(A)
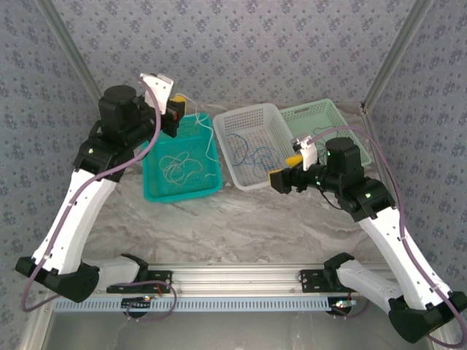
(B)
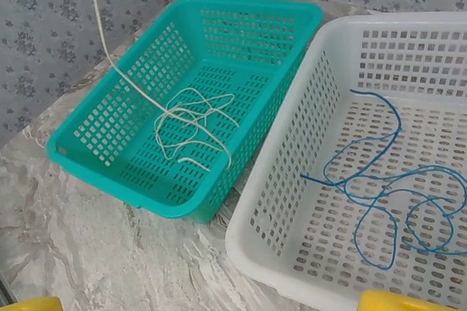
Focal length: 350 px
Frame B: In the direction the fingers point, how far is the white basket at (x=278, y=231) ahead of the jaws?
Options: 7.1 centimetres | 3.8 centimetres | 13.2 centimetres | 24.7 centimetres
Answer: 24.7 centimetres
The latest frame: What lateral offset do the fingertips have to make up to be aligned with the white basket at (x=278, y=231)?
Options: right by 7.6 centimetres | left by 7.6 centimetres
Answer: right by 7.6 centimetres
